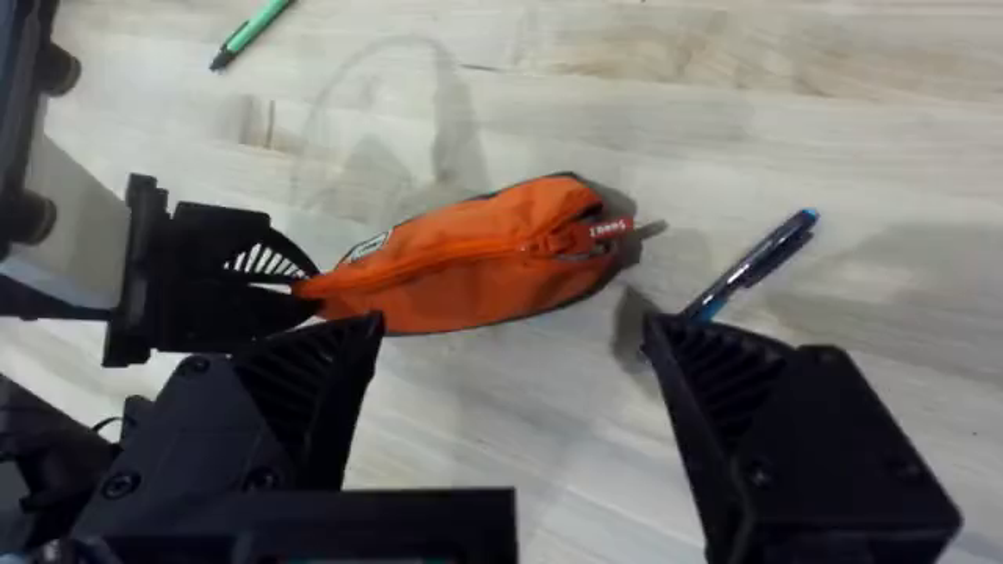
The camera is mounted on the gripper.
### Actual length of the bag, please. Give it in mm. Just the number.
215

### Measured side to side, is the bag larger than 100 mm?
No

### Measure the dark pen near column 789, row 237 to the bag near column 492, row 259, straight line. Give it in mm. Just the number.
169

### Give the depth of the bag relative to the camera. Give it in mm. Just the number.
334

